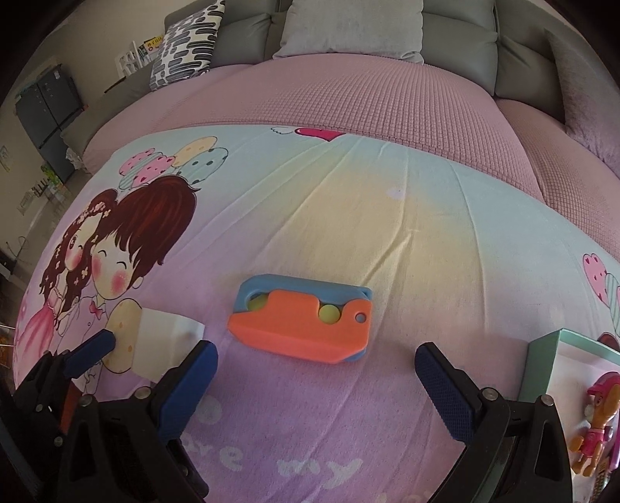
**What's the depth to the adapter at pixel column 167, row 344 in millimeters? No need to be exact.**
About 113 mm.

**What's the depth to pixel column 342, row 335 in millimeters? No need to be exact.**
About 106 mm.

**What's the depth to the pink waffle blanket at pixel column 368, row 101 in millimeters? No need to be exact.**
About 254 mm.

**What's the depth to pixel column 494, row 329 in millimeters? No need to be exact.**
About 110 mm.

